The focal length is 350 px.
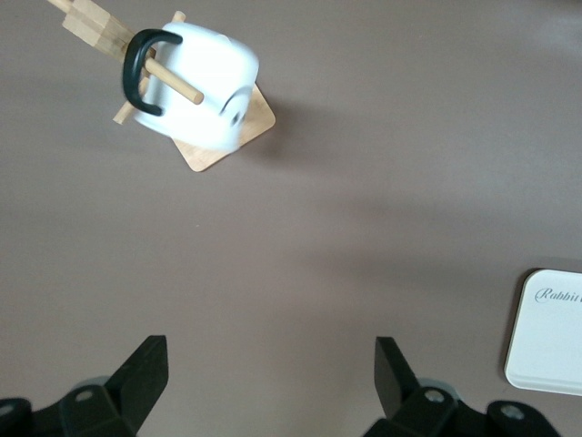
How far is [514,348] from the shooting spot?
2.032 ft

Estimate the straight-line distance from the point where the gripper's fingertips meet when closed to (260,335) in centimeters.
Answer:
48.8

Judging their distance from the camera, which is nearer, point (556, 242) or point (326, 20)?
point (326, 20)

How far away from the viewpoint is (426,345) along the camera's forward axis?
0.627 metres

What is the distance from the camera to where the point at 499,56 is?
551 mm

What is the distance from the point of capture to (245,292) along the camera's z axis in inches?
24.30

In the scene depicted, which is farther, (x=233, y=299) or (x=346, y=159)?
(x=233, y=299)

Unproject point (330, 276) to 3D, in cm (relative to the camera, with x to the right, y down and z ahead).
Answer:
(6.3, 9.3, 61.0)

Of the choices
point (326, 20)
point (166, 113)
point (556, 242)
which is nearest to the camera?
point (166, 113)

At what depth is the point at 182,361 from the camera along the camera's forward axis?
639 millimetres

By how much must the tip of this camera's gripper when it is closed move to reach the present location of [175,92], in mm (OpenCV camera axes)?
(-83, -164, 111)

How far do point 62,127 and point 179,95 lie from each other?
0.427 meters

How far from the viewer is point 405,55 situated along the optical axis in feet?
1.814

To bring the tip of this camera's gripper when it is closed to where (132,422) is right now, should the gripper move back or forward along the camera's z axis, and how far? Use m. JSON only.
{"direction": "back", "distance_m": 0.038}

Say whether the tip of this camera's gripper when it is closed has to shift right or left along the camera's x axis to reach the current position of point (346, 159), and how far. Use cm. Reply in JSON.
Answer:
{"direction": "right", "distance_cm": 9.6}

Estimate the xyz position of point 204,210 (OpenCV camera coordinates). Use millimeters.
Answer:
(-152, -19, 597)

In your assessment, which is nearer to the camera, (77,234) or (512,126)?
(512,126)

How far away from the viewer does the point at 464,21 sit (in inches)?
21.40

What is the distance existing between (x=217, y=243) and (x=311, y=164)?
20.8cm

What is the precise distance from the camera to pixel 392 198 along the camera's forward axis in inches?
23.14

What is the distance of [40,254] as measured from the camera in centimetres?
61.3

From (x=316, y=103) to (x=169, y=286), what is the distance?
0.400m

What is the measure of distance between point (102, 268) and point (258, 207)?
0.297 m

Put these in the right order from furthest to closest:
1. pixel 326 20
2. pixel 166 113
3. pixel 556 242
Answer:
pixel 556 242 → pixel 326 20 → pixel 166 113

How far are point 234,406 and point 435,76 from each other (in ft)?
2.205

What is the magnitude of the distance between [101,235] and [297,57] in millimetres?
444

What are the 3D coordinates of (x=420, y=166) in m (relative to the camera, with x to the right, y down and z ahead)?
(0.208, -0.092, 0.579)
